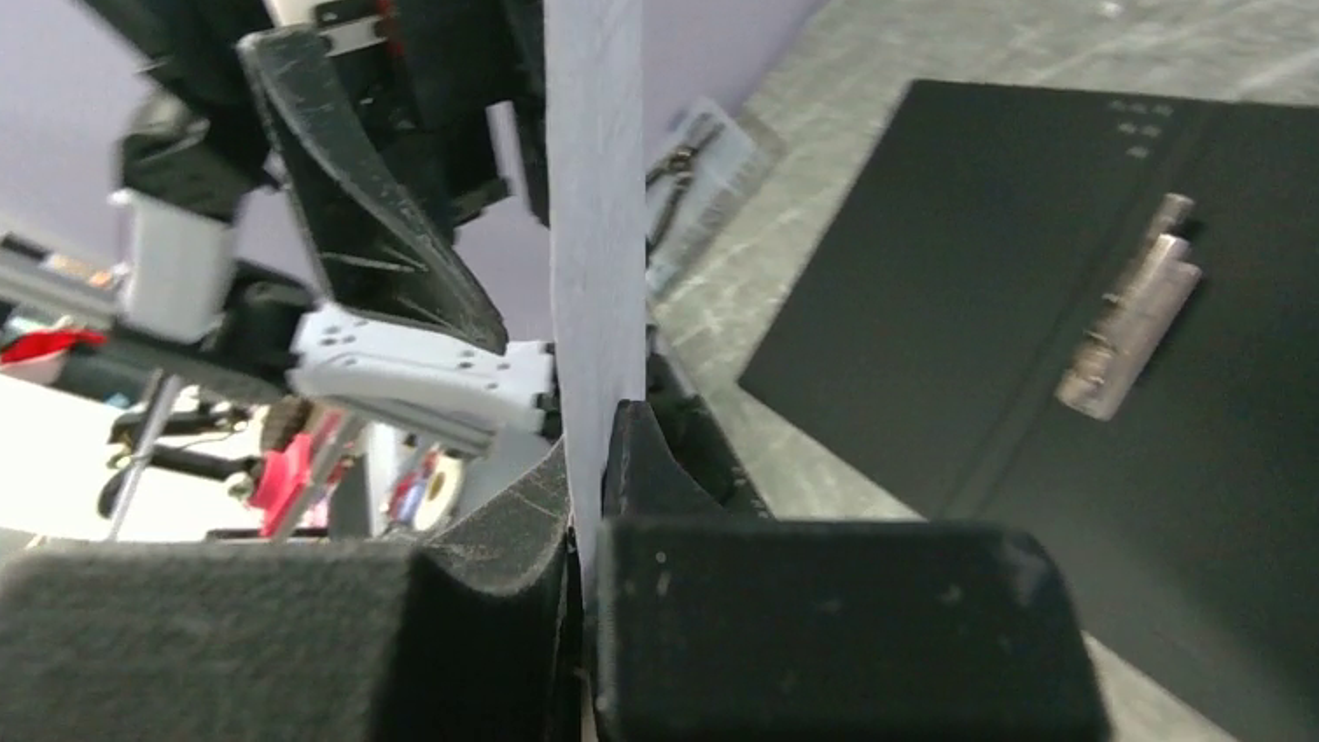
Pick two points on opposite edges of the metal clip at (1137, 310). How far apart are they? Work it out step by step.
Actual size ≈ 11.2 cm
Edge pixels: (1077, 409), (1182, 238)
Size in pixels = sqrt((1182 - 1077)^2 + (409 - 238)^2) = 201 px
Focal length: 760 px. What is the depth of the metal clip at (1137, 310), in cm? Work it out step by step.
Depth = focal length * actual size / size in pixels = 760 * 11.2 / 201 = 42.3 cm
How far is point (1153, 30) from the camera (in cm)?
50.0
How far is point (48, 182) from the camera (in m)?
0.736
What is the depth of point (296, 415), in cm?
158.9
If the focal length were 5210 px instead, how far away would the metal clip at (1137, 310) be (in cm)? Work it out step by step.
Depth = focal length * actual size / size in pixels = 5210 * 11.2 / 201 = 290.3 cm
